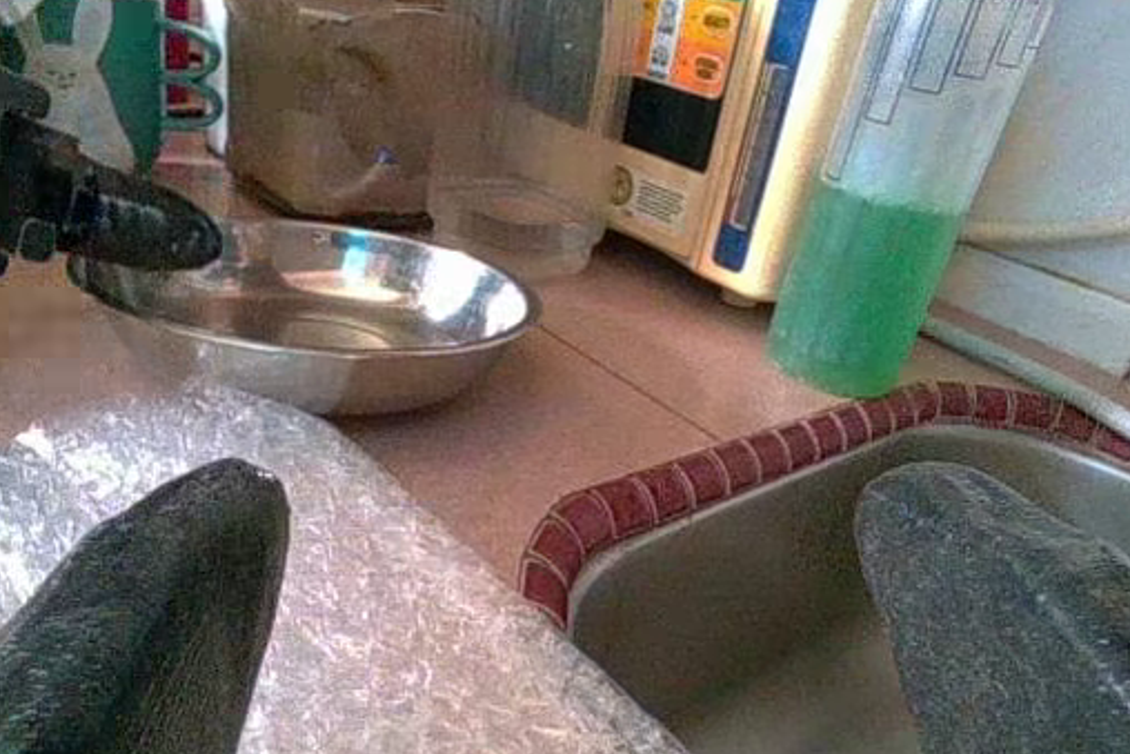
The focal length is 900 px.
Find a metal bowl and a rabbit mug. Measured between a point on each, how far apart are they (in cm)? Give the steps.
Metal bowl: at (321, 319), depth ~ 36.0 cm
Rabbit mug: at (94, 43), depth ~ 43.0 cm
Gap in the image plane ~ 19.2 cm
Depth gap = 43.0 - 36.0 = 7.0 cm
Distance = sqrt(gap in the image plane**2 + depth gap**2) = sqrt(19.2**2 + 7.0**2) = 20.4 cm
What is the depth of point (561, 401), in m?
0.33
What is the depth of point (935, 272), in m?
0.35
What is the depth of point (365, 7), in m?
0.41
